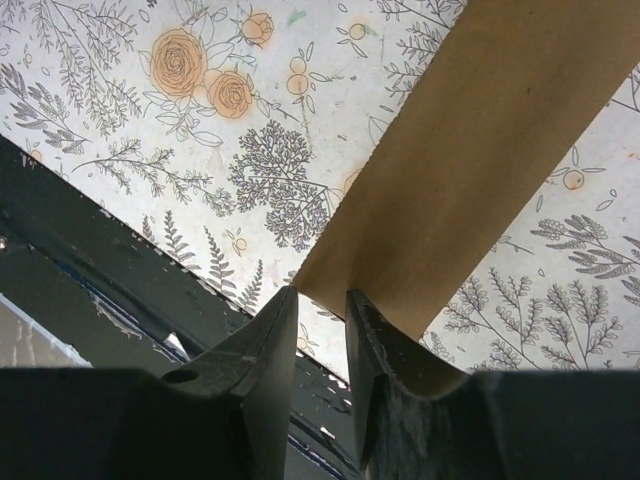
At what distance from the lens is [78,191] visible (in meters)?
0.308

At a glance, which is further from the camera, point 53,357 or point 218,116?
point 53,357

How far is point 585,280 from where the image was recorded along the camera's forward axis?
21.5 centimetres

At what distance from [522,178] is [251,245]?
0.166 metres

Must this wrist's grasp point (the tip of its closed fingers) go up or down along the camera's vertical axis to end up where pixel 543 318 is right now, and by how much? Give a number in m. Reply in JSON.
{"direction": "down", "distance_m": 0.021}

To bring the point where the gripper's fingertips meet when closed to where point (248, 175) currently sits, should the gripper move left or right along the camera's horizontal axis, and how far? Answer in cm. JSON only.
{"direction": "left", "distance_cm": 4.4}

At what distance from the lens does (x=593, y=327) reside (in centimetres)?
21.8

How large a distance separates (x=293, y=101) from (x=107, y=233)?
166mm

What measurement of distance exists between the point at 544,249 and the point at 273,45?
182 mm

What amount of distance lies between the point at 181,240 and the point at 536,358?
0.226m

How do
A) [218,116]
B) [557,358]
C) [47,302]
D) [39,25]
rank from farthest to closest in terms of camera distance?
[47,302] → [39,25] → [218,116] → [557,358]

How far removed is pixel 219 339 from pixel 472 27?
9.40 inches

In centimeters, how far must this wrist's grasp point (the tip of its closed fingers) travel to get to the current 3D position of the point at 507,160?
8.2

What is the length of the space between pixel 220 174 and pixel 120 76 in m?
0.093

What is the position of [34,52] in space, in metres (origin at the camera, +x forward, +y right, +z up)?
(0.296, -0.196, 0.129)

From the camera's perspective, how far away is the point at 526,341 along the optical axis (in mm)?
230

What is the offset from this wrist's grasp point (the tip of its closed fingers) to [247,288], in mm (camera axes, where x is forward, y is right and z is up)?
(130, -47, -11)

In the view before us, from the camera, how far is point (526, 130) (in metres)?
0.150

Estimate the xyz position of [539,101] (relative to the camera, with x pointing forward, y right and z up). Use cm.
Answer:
(14.7, 7.5, 4.7)

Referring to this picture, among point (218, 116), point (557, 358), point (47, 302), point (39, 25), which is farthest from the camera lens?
point (47, 302)

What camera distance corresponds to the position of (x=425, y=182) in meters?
0.149

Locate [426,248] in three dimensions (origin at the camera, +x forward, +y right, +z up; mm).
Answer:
(155, 38, -3)

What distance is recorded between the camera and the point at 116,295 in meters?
0.315

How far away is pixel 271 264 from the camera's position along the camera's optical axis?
27.1 cm

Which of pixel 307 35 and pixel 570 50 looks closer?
pixel 570 50

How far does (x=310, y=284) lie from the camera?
0.485 ft
